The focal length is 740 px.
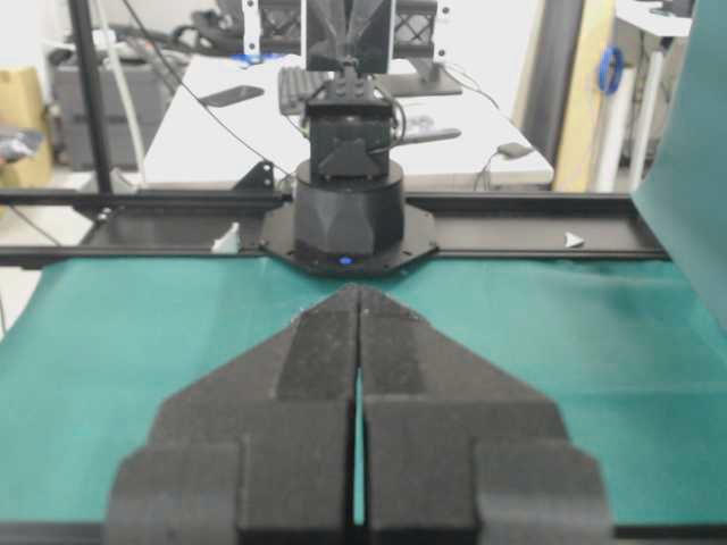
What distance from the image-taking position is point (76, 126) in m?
3.15

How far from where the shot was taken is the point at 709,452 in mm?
555

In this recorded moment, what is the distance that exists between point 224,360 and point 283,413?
0.56 m

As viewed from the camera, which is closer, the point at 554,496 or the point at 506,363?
the point at 554,496

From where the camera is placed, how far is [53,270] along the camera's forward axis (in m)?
0.77

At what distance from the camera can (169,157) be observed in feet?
3.59

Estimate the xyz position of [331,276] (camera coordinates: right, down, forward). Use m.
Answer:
(-0.029, -0.007, 0.761)

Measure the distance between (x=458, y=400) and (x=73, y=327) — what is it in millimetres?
649

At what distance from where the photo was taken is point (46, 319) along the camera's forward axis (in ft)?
2.27

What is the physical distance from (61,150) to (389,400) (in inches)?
140.62

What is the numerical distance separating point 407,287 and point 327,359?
2.141ft

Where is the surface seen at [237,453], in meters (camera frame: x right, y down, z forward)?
(-0.013, 0.019, 0.081)

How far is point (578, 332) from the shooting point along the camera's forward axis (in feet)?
2.28

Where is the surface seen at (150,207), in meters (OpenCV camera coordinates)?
(-0.259, -0.095, 0.918)

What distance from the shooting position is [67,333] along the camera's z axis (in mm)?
675

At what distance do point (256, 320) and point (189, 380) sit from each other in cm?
10.5

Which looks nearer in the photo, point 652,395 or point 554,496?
point 554,496

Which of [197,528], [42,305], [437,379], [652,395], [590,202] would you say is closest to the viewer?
[197,528]

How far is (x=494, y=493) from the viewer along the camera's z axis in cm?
7.8

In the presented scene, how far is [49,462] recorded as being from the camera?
0.53 meters

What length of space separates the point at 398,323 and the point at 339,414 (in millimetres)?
34

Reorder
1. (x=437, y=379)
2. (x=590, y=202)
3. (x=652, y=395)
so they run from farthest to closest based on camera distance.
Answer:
(x=590, y=202) → (x=652, y=395) → (x=437, y=379)

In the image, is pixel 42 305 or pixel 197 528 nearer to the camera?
pixel 197 528
